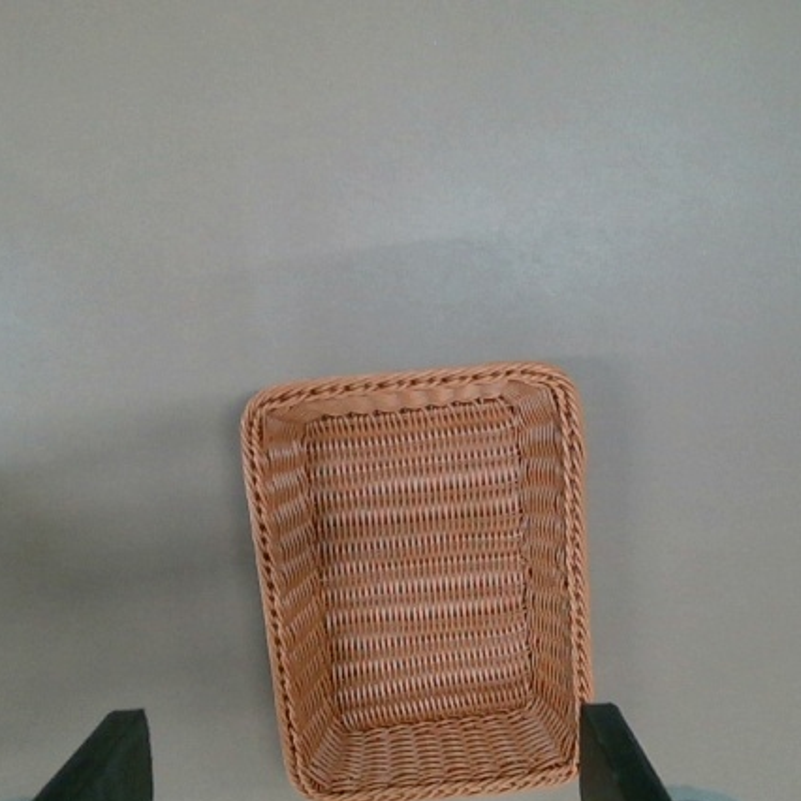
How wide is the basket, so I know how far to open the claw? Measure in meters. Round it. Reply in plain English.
I'd say 0.24 metres.

